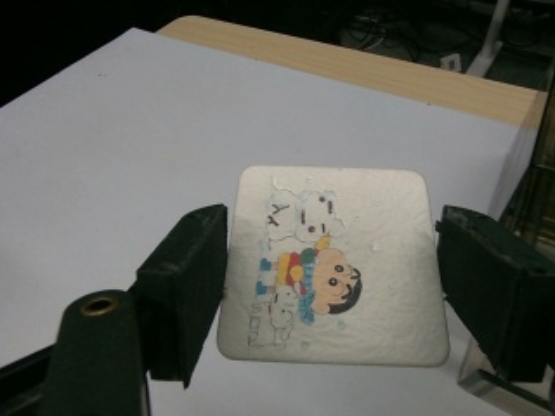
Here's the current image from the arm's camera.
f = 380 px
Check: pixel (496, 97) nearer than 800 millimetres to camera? Yes
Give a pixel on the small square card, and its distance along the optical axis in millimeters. (332, 266), 89 millimetres
